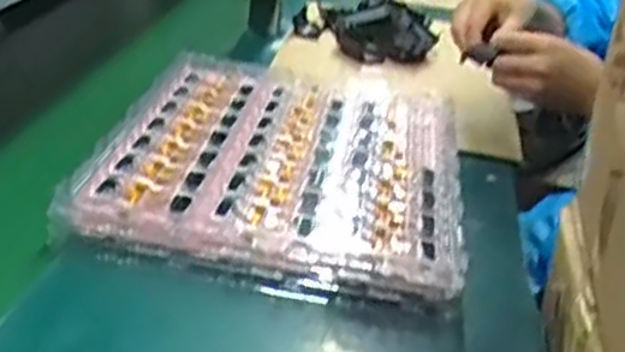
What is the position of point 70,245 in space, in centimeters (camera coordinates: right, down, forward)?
(-17.5, 5.0, 62.2)

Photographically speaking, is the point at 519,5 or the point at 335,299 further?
the point at 519,5

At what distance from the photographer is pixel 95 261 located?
24.54 inches

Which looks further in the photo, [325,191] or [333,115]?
[333,115]

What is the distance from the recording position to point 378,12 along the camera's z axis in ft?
3.92

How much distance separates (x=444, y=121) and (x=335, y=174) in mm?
203

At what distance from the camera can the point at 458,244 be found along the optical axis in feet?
2.10

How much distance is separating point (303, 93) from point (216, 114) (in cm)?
12.0

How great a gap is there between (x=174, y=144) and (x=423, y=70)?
0.49 m

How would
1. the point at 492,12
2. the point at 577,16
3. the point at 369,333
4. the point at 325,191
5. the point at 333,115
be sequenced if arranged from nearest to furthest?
the point at 369,333 < the point at 325,191 < the point at 333,115 < the point at 492,12 < the point at 577,16

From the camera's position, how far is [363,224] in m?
0.66

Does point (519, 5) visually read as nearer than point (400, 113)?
No

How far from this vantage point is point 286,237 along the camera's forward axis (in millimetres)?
627

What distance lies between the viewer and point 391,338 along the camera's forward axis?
596mm

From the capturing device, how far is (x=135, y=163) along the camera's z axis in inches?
28.05

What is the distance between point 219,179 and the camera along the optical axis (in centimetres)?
69.3

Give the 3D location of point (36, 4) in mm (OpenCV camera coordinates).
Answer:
(-426, -266, 1332)

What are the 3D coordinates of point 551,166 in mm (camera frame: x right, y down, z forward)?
(527, -21, 1948)

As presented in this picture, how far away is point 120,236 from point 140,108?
203 millimetres

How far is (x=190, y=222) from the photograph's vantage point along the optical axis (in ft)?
2.07

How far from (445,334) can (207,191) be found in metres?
0.21

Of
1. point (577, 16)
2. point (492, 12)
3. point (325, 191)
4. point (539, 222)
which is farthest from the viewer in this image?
point (539, 222)

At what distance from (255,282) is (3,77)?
0.65 metres
